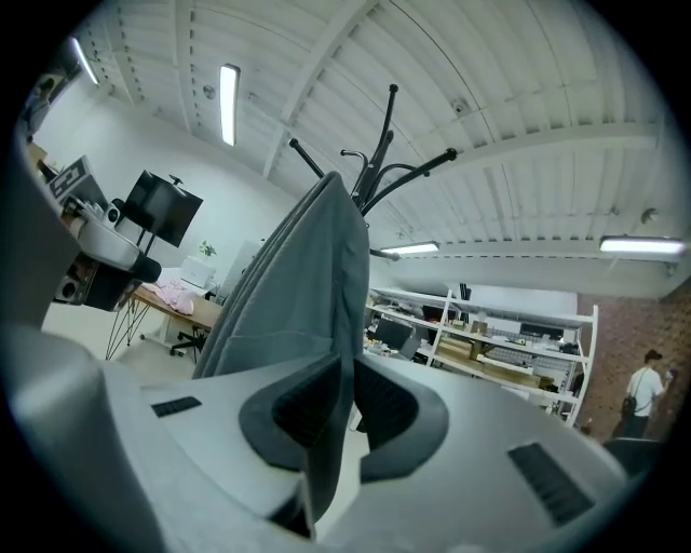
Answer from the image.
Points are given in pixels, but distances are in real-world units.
The distance separating the spot at (296, 234) and the spot at (306, 292) is roughly 5 centimeters.
Of the spot at (221, 252) and the spot at (343, 245), the one farther from the camera is the spot at (221, 252).
The depth of the spot at (296, 234) is 14 centimeters.
The spot at (306, 292) is at a depth of 14 centimeters.
From the viewpoint of this photo, the spot at (208, 192) is 209 centimeters away.
The depth of the spot at (244, 188) is 240 centimeters.
In this image, the depth of the spot at (491, 267) is roughly 222 centimeters.
